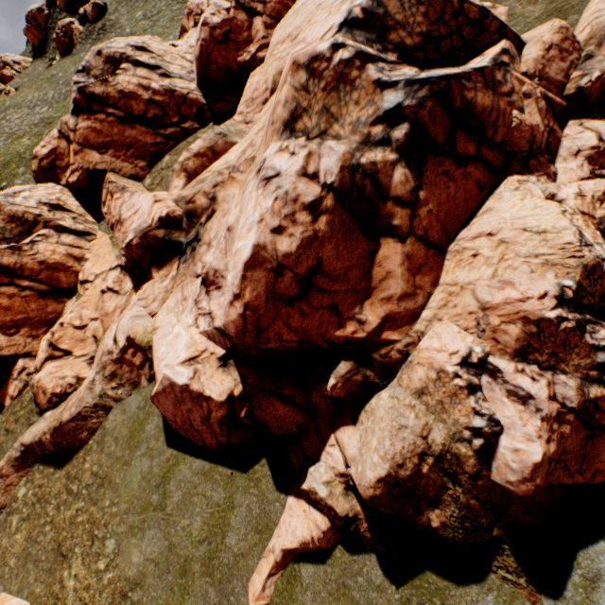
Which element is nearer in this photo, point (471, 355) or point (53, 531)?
point (471, 355)

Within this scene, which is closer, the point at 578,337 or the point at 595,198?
the point at 578,337

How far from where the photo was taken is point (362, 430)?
939 cm

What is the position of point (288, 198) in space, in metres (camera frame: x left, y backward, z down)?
(0.42, -9.17, -3.14)

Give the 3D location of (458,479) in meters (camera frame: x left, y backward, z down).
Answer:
(-3.82, -7.39, 4.33)

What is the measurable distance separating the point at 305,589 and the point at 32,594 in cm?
1292

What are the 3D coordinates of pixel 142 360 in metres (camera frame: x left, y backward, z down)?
(7.99, -15.09, 2.90)

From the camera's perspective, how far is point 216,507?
1098 centimetres

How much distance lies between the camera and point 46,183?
26.9m

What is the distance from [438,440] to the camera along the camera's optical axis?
24.6ft

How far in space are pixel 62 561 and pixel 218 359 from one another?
37.0 ft

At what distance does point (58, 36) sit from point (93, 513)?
7699 centimetres

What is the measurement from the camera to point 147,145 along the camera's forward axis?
25172mm

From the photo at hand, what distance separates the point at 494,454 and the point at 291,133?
11222mm

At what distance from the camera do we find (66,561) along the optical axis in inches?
506

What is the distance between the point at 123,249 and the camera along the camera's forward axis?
17312mm

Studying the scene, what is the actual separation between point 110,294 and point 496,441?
2099 cm

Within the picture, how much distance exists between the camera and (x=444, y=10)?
10.1m

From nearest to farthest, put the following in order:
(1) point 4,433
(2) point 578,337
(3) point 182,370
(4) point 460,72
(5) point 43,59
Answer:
1. (2) point 578,337
2. (4) point 460,72
3. (3) point 182,370
4. (1) point 4,433
5. (5) point 43,59

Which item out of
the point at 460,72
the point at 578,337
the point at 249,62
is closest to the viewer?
the point at 578,337

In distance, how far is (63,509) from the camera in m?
14.1

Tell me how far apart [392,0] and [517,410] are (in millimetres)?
12956

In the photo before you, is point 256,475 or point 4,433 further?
point 4,433
